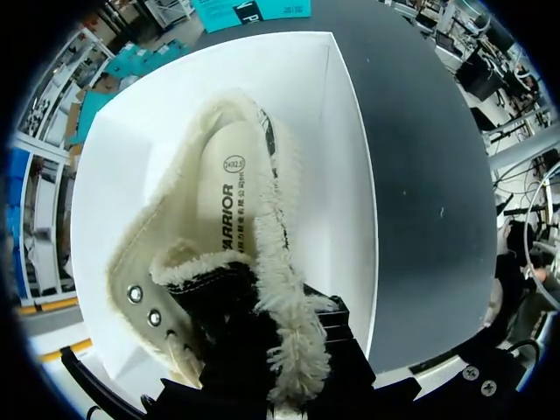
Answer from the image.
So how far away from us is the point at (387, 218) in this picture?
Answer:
0.208 m
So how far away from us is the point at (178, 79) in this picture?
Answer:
0.123 m
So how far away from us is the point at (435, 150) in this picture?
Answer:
0.209 m
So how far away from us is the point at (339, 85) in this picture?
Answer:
0.104 m
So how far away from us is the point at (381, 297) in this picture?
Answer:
0.198 m
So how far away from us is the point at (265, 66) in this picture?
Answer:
0.128 m
